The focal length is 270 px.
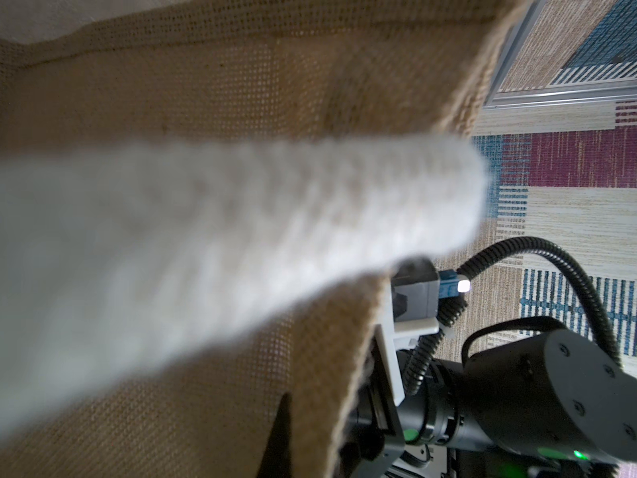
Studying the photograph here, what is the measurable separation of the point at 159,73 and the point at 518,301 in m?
0.893

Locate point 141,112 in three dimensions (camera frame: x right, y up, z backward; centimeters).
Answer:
(-8.1, 5.4, -11.8)

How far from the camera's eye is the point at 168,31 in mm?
114

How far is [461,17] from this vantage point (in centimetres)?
6.7

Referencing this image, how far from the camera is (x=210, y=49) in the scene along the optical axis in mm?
111

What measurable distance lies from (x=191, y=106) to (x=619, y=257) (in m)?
0.944

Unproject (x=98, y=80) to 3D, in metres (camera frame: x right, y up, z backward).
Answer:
(-0.110, 0.074, -0.126)

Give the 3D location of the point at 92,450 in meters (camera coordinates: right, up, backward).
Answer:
(-0.097, -0.085, -0.111)

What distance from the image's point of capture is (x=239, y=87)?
0.106 meters

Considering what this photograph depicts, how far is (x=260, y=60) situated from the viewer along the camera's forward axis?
0.103m

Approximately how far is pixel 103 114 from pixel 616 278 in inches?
38.54

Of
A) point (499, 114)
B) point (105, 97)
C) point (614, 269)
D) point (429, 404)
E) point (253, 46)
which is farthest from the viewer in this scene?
point (499, 114)

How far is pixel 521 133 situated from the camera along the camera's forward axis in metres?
0.738

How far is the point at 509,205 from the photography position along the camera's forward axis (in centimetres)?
74.6

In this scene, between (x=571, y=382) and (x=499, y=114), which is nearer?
(x=571, y=382)

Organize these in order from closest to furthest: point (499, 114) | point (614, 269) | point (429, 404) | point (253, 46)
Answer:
point (253, 46) → point (429, 404) → point (614, 269) → point (499, 114)

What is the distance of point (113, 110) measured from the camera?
12.3 cm

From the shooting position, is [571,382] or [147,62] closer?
[147,62]

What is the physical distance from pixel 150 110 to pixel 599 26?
2.492 feet

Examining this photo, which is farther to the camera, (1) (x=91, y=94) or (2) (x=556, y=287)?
(2) (x=556, y=287)

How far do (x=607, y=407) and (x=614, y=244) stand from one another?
75.9 centimetres

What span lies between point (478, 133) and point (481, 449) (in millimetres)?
797

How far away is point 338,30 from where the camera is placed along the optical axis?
0.280 ft
